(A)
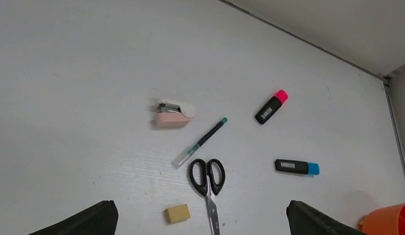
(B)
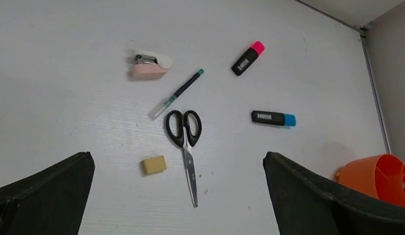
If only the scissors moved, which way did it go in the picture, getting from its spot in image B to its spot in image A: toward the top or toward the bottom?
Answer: Toward the bottom.
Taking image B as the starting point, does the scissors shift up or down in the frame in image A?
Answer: Down.
